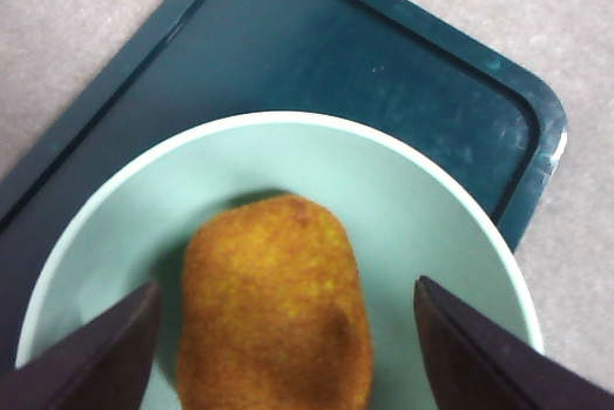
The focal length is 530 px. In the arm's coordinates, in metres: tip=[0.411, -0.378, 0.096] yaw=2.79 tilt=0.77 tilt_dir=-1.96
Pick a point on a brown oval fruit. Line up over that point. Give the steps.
Brown oval fruit: at (275, 326)
Spot straight below the gripper: (292, 304)
Error right in the image ≈ -0.005 m
Error up in the image ≈ -0.005 m
Image right, in the arm's axes = (cos(yaw), sin(yaw)) = (cos(2.79), sin(2.79)) = (-0.939, 0.344)
Image up, in the arm's axes = (-sin(yaw), cos(yaw)) = (-0.344, -0.939)
Move = error right * image right + error up * image up = -0.005 * (-0.939, 0.344) + (-0.005) * (-0.344, -0.939) = (0.006, 0.003) m
Goal = tip + move = (0.411, -0.378) + (0.006, 0.003) = (0.417, -0.375) m
Distance to move = sqrt(0.006^2 + 0.003^2) = 0.007 m
Lined up before moving (within 0.02 m)? 0.007 < 0.02, so yes
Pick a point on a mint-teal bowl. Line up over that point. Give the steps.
Mint-teal bowl: at (420, 202)
Spot straight below the gripper: (292, 304)
Error right in the image ≈ 0.036 m
Error up in the image ≈ 0.028 m
Image right, in the arm's axes = (cos(yaw), sin(yaw)) = (cos(2.79), sin(2.79)) = (-0.939, 0.344)
Image up, in the arm's axes = (-sin(yaw), cos(yaw)) = (-0.344, -0.939)
Move = error right * image right + error up * image up = 0.036 * (-0.939, 0.344) + 0.028 * (-0.344, -0.939) = (-0.043, -0.014) m
Goal = tip + move = (0.411, -0.378) + (-0.043, -0.014) = (0.368, -0.392) m
Distance to move = sqrt((-0.043)^2 + (-0.014)^2) = 0.045 m
Lined up before moving (within 0.02 m)? 0.045 >= 0.02, so no
